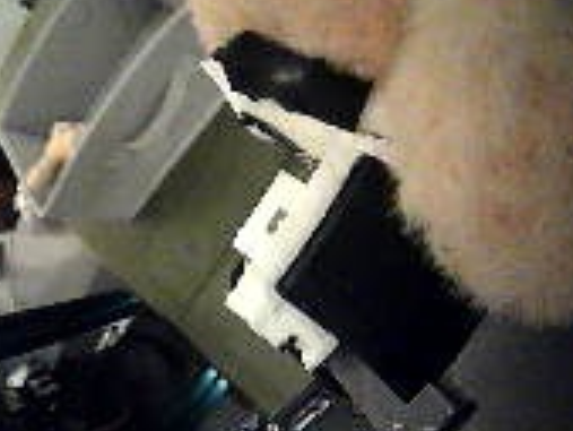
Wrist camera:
Where along the depth axis is the point at (55, 96), counting from the camera? Roughly is fine.
Answer:
around 293 millimetres
Where along the depth axis is the point at (245, 151), counting from the camera? Roughly is fine.
Answer:
around 349 millimetres
Where along the depth axis is the point at (120, 89), counting from the camera? Roughly is fine.
Answer:
around 192 millimetres
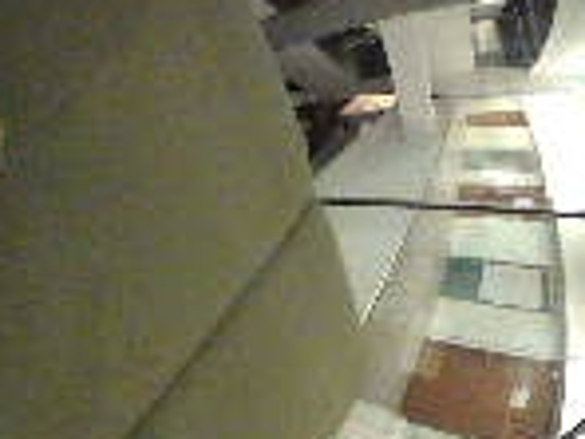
Where along the depth axis is the point at (298, 140), counting from the camera? Roughly is fine.
Answer:
around 431 millimetres
Where along the depth axis is the point at (349, 251), counting from the camera? Roughly is fine.
Answer:
around 2744 millimetres
Where along the depth axis is the point at (369, 318), counting from the camera? Roughly is fine.
Answer:
around 2123 millimetres
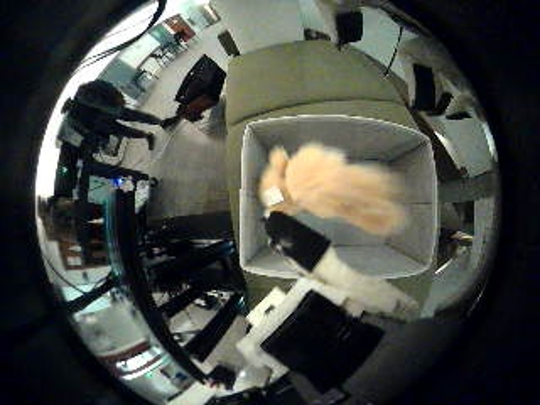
Where along the depth axis is the point at (196, 176), counting from the camera? Roughly is fine.
Answer:
around 1046 millimetres
Where along the depth axis is the point at (206, 134), counting from the camera? Roughly is fine.
Answer:
around 1063 millimetres
Where along the depth axis is the point at (242, 296), counting from the camera? Roughly is fine.
Answer:
around 447 millimetres
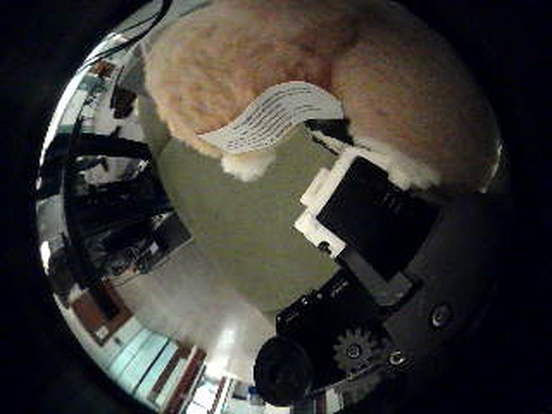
Where along the depth axis is the point at (171, 238), counting from the camera? Roughly is fine.
Answer:
around 444 millimetres
Where along the depth axis is the point at (190, 161), counting from the camera? Roughly is fine.
Answer:
around 266 millimetres
Where along the depth axis is the point at (268, 190), counting from the camera? Roughly is fine.
Answer:
around 259 millimetres
